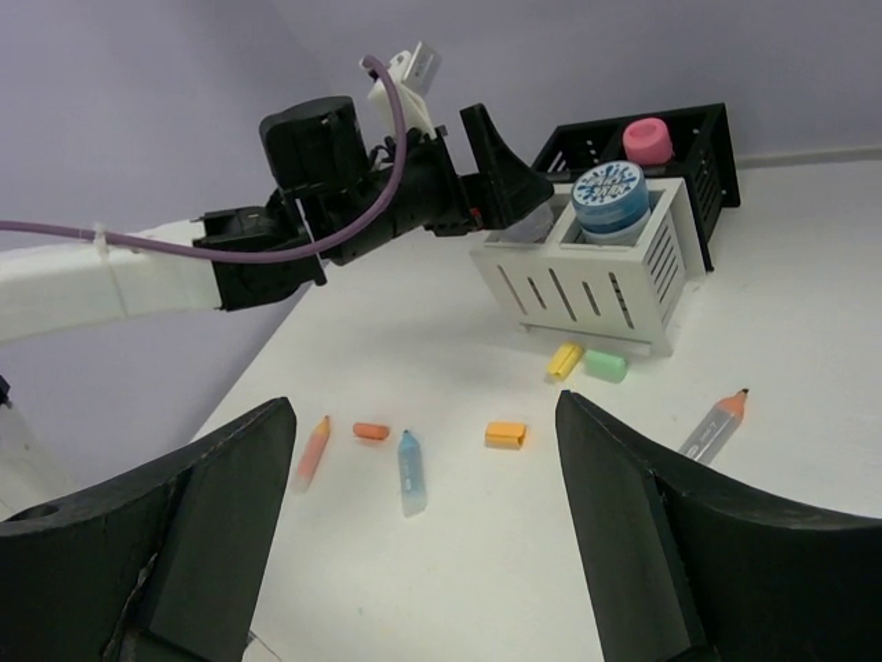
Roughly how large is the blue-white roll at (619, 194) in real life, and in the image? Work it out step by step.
True size ≈ 6.2 cm
Edge pixels: (574, 210), (646, 186)
Size in the image = sqrt((646 - 574)^2 + (210 - 186)^2) = 76 px
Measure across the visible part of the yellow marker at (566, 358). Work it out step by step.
True size ≈ 4.4 cm
Edge pixels: (553, 378), (576, 344)
Size in the image = sqrt((576 - 553)^2 + (378 - 344)^2) = 41 px
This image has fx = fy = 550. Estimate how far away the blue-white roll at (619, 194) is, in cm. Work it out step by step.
Depth = focal length * true size / size in the image = 550 * 6.2 / 76 = 44.9 cm
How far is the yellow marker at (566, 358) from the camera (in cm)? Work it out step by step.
Depth = focal length * true size / size in the image = 550 * 4.4 / 41 = 59.0 cm
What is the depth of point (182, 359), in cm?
85.0
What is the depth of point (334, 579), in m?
0.55
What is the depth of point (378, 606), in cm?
51.1
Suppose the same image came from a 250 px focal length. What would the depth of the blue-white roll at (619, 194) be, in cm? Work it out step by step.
Depth = focal length * true size / size in the image = 250 * 6.2 / 76 = 20.4 cm
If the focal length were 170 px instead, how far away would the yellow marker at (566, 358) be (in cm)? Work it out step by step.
Depth = focal length * true size / size in the image = 170 * 4.4 / 41 = 18.2 cm
